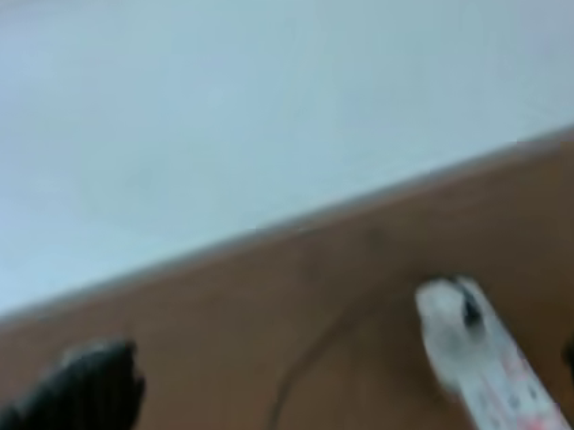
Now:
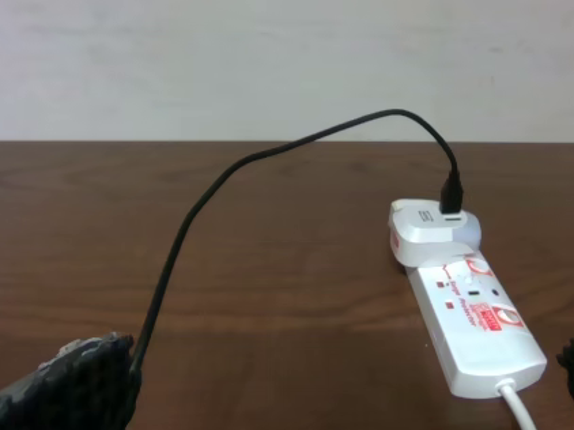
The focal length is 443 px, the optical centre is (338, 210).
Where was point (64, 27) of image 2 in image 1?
[63, 193]
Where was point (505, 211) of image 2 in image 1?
[523, 257]
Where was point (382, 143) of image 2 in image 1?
[388, 191]
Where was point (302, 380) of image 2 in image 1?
out of view
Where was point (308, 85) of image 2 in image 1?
[301, 162]
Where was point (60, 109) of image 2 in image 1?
[86, 255]
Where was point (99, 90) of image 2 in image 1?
[114, 230]
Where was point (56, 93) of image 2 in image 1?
[77, 244]
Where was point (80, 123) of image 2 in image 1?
[108, 259]
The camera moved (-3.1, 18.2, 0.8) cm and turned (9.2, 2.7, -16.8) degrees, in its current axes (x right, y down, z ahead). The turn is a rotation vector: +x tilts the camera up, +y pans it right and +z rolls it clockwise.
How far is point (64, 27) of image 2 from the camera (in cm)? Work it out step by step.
Match in image 1: (63, 193)
Lens distortion: small
With the camera's turn undone = (63, 193) rotated by (-9.2, -2.7, 16.8) degrees = (43, 180)
Disparity in y = 180 - 27 = 153 px
Pixels from centre = 180 - 210 = -30 px
Depth = (focal length · move down - pixels from centre · move ahead) / disparity = (443 · 18.2 - (-30) · 0.8) / 153 = (8062.6 - (-24)) / 153 = 8086.6 / 153 = 52.9 cm
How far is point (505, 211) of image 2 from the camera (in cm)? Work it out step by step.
Match in image 1: (523, 257)
Lens distortion: small
With the camera's turn undone = (523, 257) rotated by (-9.2, -2.7, 16.8) degrees = (474, 379)
Disparity in y = 379 - 211 = 168 px
Pixels from centre = 379 - 210 = 169 px
Depth = (focal length · move down - pixels from centre · move ahead) / disparity = (443 · 18.2 - 169 · 0.8) / 168 = (8062.6 - 135.2) / 168 = 7927.4 / 168 = 47.2 cm
